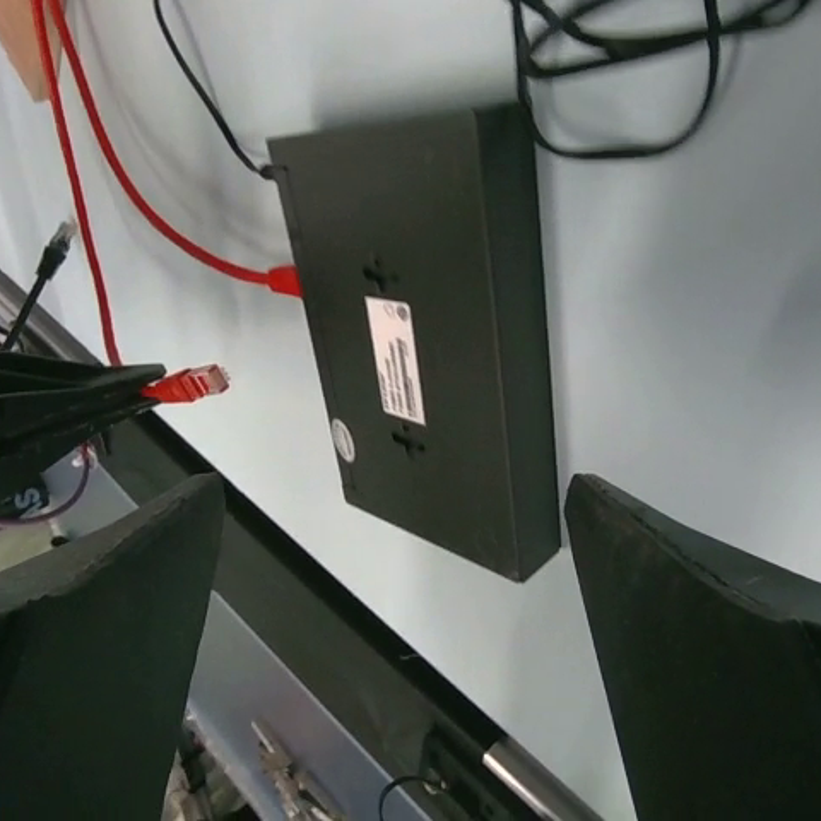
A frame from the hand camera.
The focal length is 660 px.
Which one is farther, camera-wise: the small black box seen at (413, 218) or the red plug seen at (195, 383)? the red plug
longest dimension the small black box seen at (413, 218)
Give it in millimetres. roughly 166 millimetres
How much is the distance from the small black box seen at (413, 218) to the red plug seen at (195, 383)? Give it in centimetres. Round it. roughly 14 centimetres
